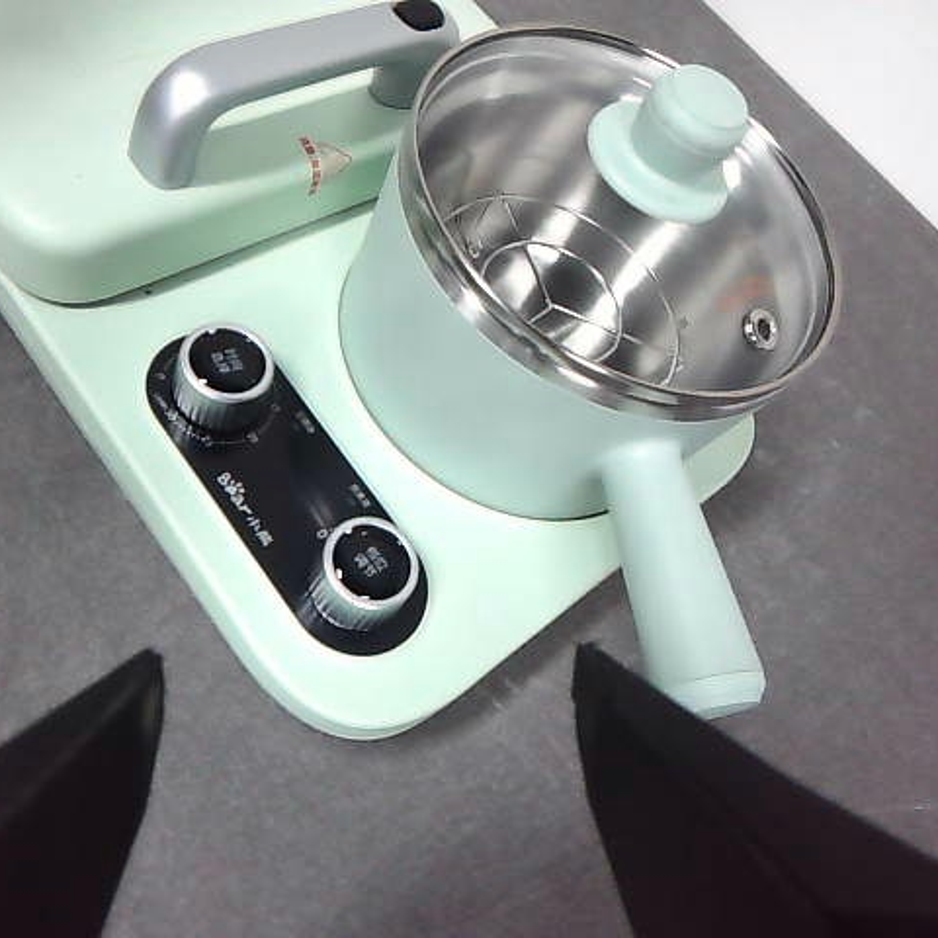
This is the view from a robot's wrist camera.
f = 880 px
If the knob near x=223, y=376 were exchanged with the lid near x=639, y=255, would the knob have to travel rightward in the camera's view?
yes
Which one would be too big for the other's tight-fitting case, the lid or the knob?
the lid
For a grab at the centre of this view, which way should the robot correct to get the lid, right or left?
right
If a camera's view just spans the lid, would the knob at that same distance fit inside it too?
yes
